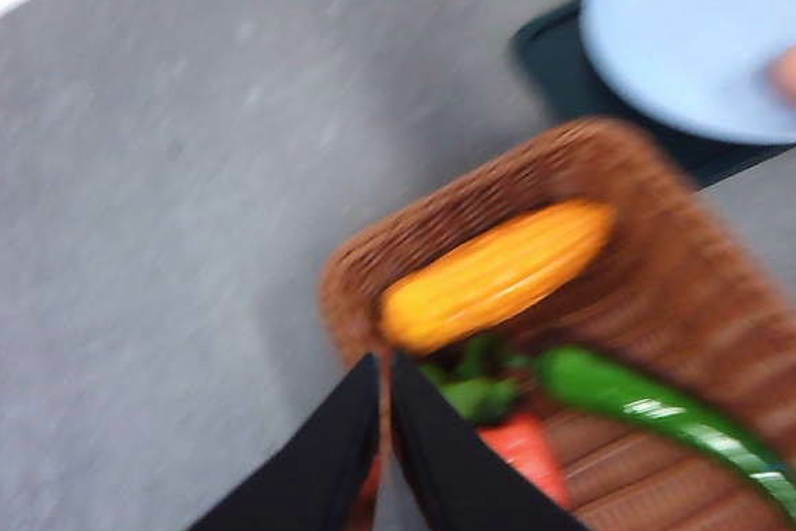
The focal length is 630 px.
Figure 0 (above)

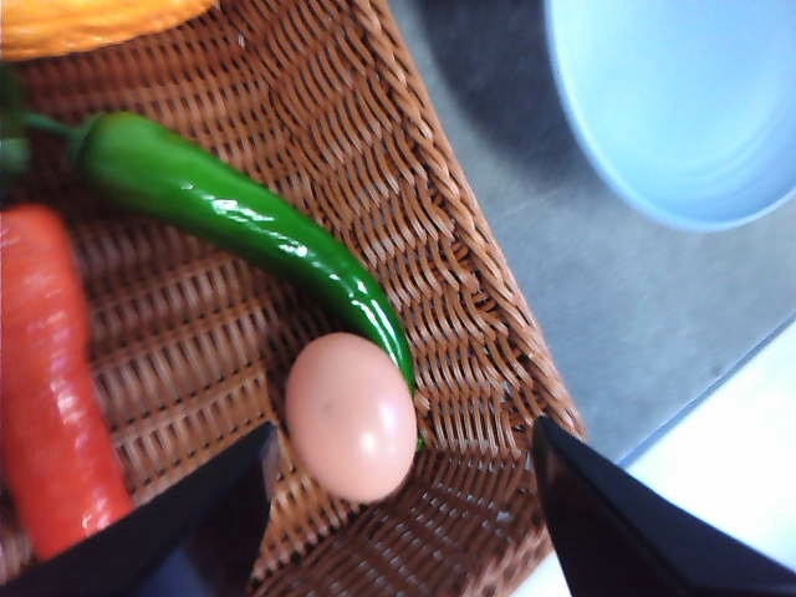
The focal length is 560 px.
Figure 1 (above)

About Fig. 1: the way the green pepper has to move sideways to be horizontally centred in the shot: right.
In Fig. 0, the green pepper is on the right.
